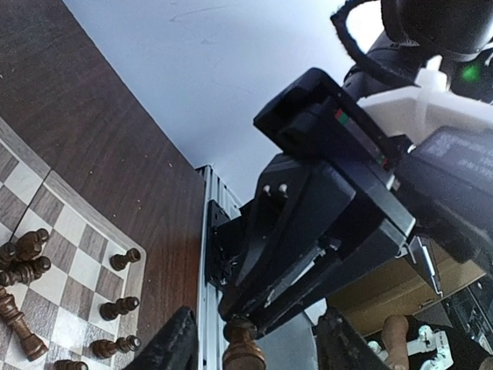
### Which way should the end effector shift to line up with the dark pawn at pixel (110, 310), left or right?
Left.

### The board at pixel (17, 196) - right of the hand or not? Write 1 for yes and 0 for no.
0

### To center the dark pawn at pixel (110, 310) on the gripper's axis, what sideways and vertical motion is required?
12.5 centimetres left / 11.1 centimetres down.

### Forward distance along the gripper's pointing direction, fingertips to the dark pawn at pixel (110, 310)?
7.8 centimetres.

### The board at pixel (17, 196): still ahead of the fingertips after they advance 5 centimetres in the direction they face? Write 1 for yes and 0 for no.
1

